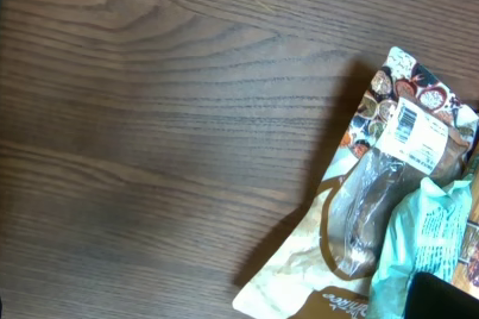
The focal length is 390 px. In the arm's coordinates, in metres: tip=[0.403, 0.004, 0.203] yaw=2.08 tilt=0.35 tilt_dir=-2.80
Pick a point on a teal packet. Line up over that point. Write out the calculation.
Teal packet: pixel (429, 216)
Going straight down, the gripper lands at: (180, 170)
Offset right in the image ~ 0.170 m
Offset up in the image ~ -0.023 m
Image right, in the arm's axes = (cos(yaw), sin(yaw)) = (cos(2.08), sin(2.08)) = (-0.487, 0.873)
Image up, in the arm's axes = (-sin(yaw), cos(yaw)) = (-0.873, -0.487)
Move = offset right * image right + offset up * image up = 0.170 * (-0.487, 0.873) + (-0.023) * (-0.873, -0.487) = (-0.063, 0.160) m
Goal = tip + move = (0.403, 0.004) + (-0.063, 0.160) = (0.340, 0.164) m
Length of the move = sqrt((-0.063)**2 + 0.160**2) = 0.172 m
Lined up to begin with (within 0.02 m)? 0.172 >= 0.02, so no
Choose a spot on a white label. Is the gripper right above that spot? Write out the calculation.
White label: pixel (414, 137)
Going straight down, the gripper lands at: (180, 170)
Offset right in the image ~ 0.163 m
Offset up in the image ~ 0.031 m
Image right, in the arm's axes = (cos(yaw), sin(yaw)) = (cos(2.08), sin(2.08)) = (-0.487, 0.873)
Image up, in the arm's axes = (-sin(yaw), cos(yaw)) = (-0.873, -0.487)
Move = offset right * image right + offset up * image up = 0.163 * (-0.487, 0.873) + 0.031 * (-0.873, -0.487) = (-0.106, 0.127) m
Goal = tip + move = (0.403, 0.004) + (-0.106, 0.127) = (0.297, 0.131) m
Length of the move = sqrt((-0.106)**2 + 0.127**2) = 0.165 m
Lined up (within 0.02 m)? 0.165 >= 0.02, so no
